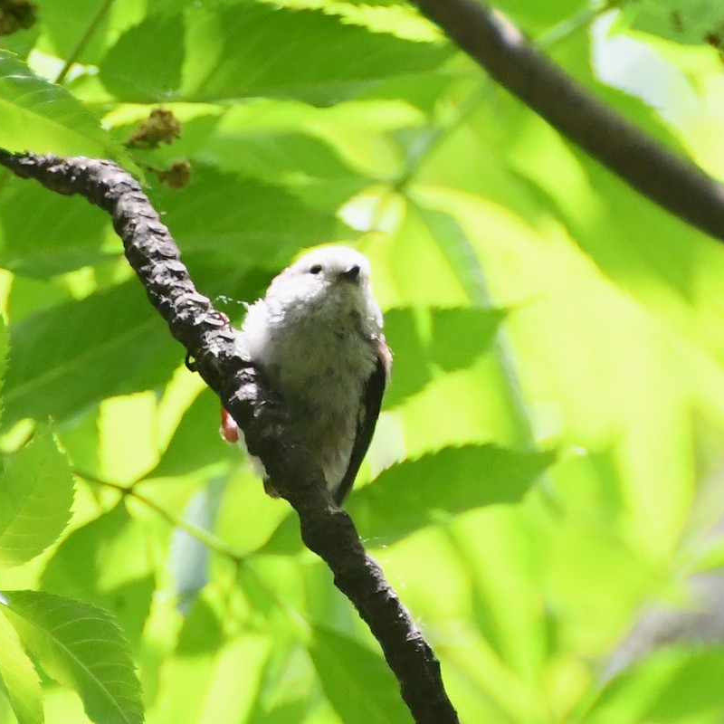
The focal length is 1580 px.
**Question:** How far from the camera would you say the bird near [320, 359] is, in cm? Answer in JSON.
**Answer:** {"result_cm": 40}

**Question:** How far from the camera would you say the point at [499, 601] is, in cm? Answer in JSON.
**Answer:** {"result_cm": 39}

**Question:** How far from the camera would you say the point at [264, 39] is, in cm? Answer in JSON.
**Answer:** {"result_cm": 34}

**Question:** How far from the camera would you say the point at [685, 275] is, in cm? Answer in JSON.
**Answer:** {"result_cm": 37}

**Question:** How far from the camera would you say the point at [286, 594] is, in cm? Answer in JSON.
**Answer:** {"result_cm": 37}

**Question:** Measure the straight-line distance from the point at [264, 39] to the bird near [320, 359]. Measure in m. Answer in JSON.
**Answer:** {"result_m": 0.09}

